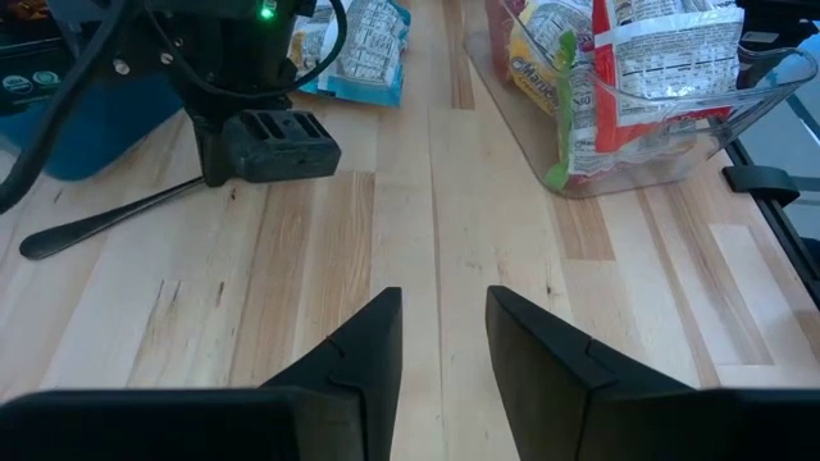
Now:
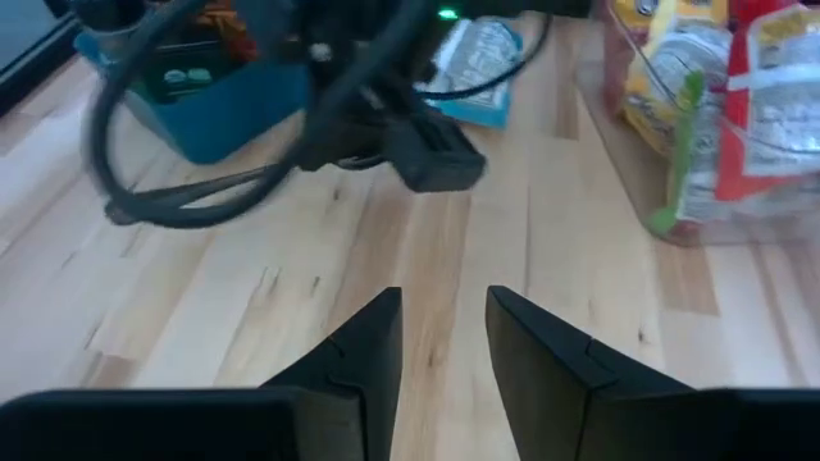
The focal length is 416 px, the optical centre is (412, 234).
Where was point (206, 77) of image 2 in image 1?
[54, 81]
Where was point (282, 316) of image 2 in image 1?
[187, 329]
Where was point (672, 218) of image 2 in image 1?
[565, 174]
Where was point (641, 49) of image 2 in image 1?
[519, 15]
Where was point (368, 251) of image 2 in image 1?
[274, 247]
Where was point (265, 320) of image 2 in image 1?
[169, 336]
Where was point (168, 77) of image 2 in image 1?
[7, 84]
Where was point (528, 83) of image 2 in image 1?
[423, 57]
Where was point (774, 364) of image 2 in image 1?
[662, 294]
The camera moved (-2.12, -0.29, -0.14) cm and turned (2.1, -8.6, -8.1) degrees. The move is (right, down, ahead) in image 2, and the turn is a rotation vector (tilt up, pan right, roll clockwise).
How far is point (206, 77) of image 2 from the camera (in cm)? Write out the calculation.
Same point in image 1: (54, 81)
Lens distortion: small
Corrected for the turn = (54, 81) rotated by (-2.1, 8.6, 8.1) degrees = (175, 73)
Parallax in x = 175 - 206 = -31 px
Pixels from centre = 175 - 412 = -237 px
Depth = (focal length · move right - pixels from centre · move ahead) / parallax = (416 · (-2.12) - (-237) · (-0.14)) / (-31) = (-881.92 - 33.18) / (-31) = -915.1 / (-31) = 29.5 cm
